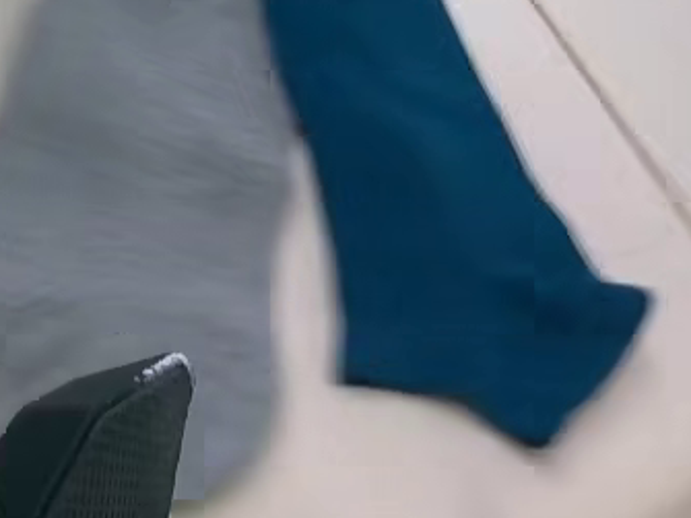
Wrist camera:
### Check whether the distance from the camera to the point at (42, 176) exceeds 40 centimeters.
no

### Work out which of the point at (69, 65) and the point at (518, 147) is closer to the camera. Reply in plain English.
Of the two, the point at (69, 65) and the point at (518, 147), the one nearest the camera is the point at (69, 65).

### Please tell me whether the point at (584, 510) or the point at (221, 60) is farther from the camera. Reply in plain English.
Of the point at (584, 510) and the point at (221, 60), the more remote from the camera is the point at (221, 60).

